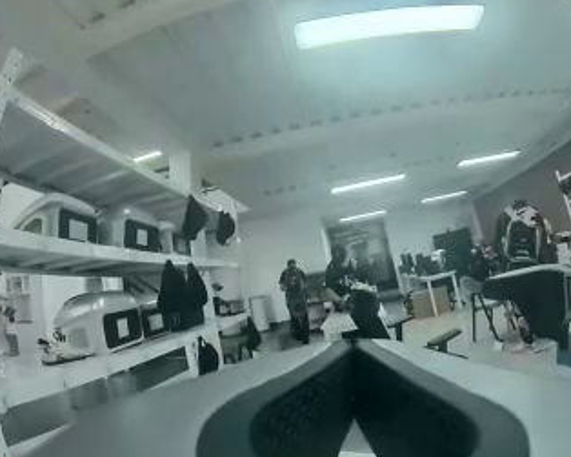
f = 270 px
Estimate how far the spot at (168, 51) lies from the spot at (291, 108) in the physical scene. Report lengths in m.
roughly 1.429 metres
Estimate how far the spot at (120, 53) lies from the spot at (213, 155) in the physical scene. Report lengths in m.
roughly 1.853 metres
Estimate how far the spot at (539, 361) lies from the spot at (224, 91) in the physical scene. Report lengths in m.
roughly 3.926 metres
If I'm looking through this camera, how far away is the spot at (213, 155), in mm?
Its depth is about 3588 millimetres.
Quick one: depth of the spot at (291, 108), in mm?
About 2904 millimetres.
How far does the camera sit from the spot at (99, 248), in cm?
Close to 101.0 centimetres.
